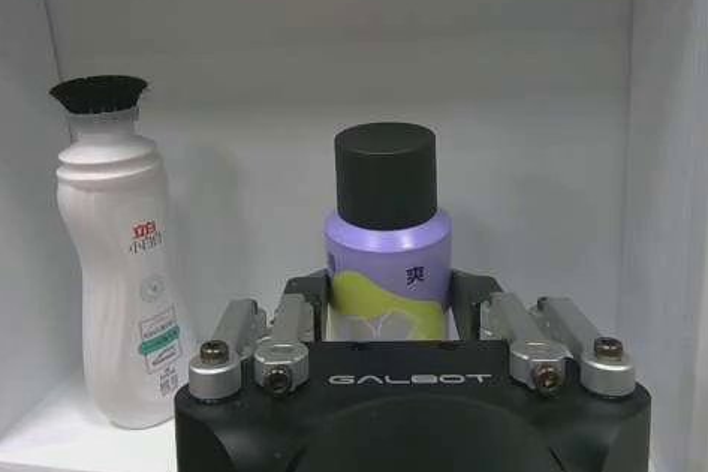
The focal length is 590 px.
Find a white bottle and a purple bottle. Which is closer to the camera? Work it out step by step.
White bottle: at (118, 289), depth: about 23.2 cm
Purple bottle: at (388, 237), depth: about 18.2 cm
Compare the depths: 18.2 < 23.2
Closer to the camera: purple bottle
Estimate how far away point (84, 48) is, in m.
0.279
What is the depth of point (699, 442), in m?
0.145
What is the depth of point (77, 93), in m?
0.220
